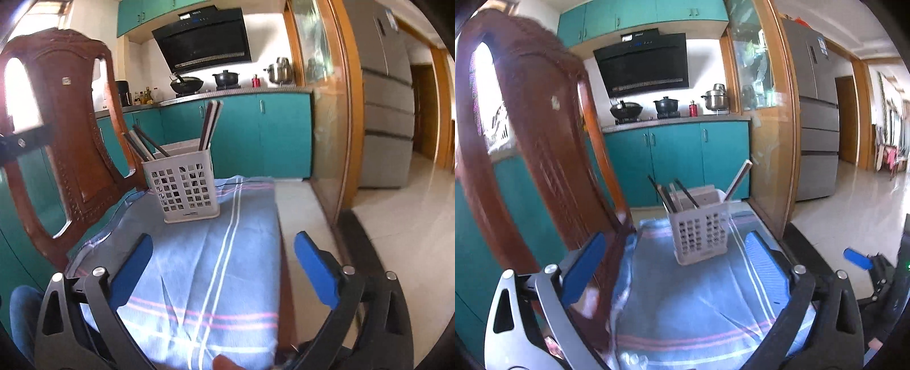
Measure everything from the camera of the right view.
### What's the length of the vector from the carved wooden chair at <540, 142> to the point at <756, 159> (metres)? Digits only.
1.467

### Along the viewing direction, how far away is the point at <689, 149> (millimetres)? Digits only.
1426

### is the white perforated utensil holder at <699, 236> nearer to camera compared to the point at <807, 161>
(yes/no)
yes

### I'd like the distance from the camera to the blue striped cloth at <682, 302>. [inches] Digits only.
11.7

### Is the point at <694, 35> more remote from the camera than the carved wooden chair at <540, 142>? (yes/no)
yes

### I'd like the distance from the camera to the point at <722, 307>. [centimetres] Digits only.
26.9

